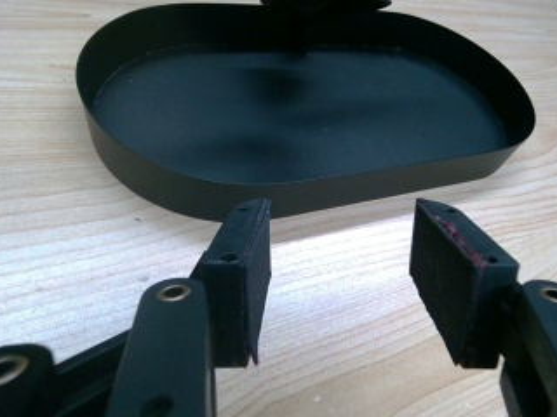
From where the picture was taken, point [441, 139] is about 259 millimetres away.
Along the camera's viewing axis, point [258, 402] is 142 millimetres out.
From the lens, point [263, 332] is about 158 millimetres away.
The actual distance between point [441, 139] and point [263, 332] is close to 187 millimetres.
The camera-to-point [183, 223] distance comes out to 183 millimetres.
